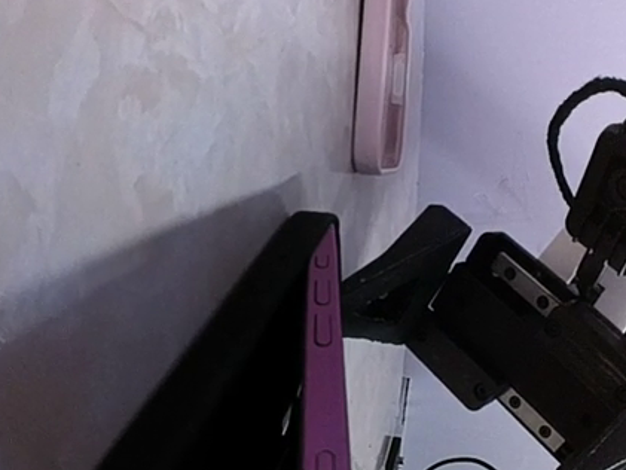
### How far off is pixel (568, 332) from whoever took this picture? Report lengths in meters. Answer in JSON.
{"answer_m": 0.192}

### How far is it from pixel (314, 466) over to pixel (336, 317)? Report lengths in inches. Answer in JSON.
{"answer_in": 1.5}

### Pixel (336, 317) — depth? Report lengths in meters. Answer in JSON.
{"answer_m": 0.106}

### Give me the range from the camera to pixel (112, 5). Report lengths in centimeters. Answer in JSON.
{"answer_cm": 6.7}

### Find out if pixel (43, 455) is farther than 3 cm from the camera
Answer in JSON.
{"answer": true}

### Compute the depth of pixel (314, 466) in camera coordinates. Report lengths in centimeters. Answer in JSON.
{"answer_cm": 7.0}

